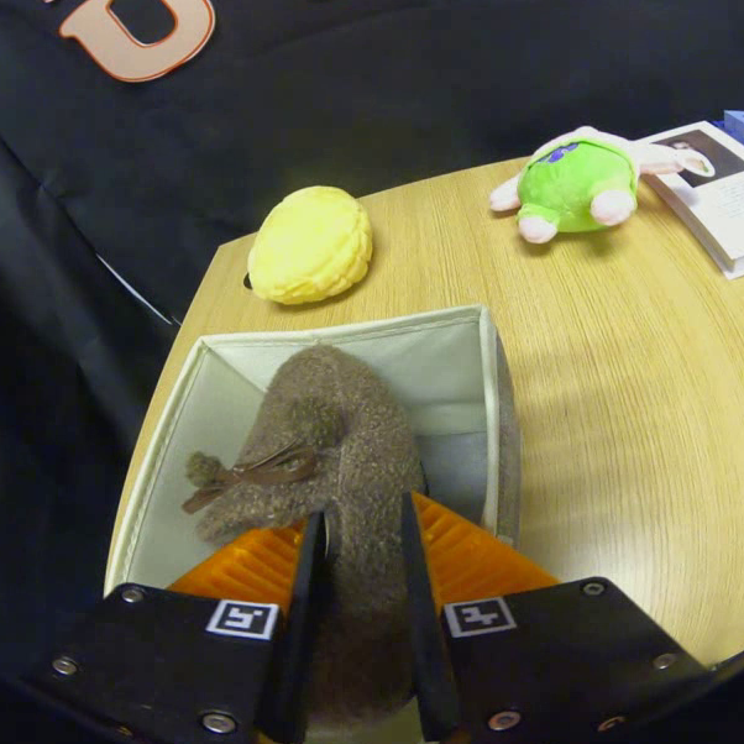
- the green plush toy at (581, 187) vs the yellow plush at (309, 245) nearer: the green plush toy
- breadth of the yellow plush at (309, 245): 15 cm
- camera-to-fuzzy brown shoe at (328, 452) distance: 15 cm
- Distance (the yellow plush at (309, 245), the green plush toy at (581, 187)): 28 cm
